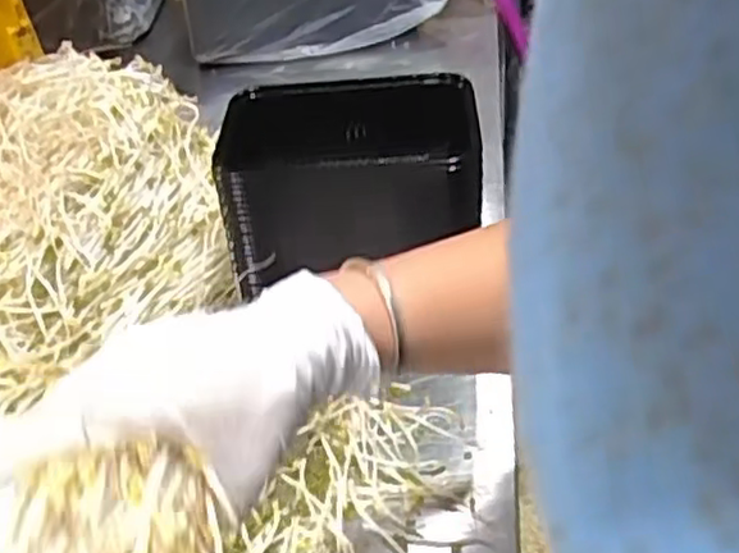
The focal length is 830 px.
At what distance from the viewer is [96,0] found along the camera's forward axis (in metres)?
1.015

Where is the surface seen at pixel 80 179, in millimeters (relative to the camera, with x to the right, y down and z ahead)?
(-241, -82, 678)

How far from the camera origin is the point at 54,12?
1.020 m

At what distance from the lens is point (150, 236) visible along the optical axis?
2.234 ft

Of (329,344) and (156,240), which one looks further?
(156,240)

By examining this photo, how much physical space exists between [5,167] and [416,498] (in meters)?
0.428

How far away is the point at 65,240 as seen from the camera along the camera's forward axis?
2.118 ft

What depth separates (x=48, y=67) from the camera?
76.5 centimetres

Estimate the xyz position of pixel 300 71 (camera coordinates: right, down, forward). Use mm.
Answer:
(-88, -260, 1016)

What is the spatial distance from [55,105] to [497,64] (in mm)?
533

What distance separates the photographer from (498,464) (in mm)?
565

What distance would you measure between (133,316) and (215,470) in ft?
1.091

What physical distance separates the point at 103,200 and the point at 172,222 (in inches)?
2.36

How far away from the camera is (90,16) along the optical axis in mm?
1032

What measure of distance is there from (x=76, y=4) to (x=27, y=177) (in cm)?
44.2

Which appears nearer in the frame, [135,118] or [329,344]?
[329,344]

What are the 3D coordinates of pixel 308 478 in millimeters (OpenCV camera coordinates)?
(-41, 130, 555)

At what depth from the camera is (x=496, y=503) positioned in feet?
1.781

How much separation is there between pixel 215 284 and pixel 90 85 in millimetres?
221

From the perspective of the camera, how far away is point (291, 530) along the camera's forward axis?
20.90 inches

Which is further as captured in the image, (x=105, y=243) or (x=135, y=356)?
(x=105, y=243)
